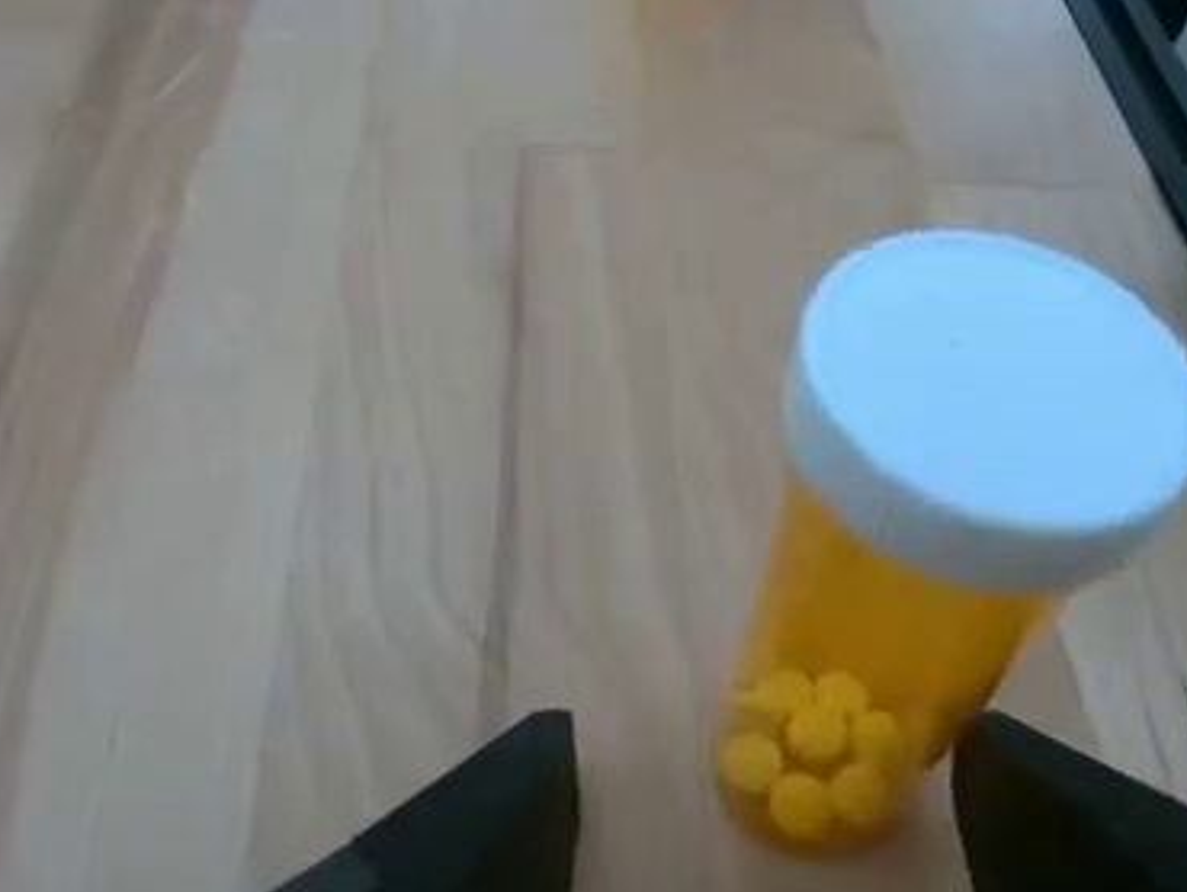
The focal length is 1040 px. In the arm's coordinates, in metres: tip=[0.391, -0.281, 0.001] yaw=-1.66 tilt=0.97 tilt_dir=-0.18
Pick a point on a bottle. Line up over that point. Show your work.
Bottle: at (999, 399)
Going straight down, the gripper lands at: (771, 761)
Error right in the image ≈ 0.003 m
Error up in the image ≈ -0.001 m
Image right, in the arm's axes = (cos(yaw), sin(yaw)) = (cos(-1.66), sin(-1.66)) = (-0.089, -0.996)
Image up, in the arm's axes = (-sin(yaw), cos(yaw)) = (0.996, -0.089)
Move = error right * image right + error up * image up = 0.003 * (-0.089, -0.996) + (-0.001) * (0.996, -0.089) = (-0.001, -0.003) m
Target = tip + move = (0.391, -0.281) + (-0.001, -0.003) = (0.390, -0.284) m
Length of the move = sqrt((-0.001)^2 + (-0.003)^2) = 0.003 m
Lined up already (within 0.02 m)? 0.003 < 0.02, so yes
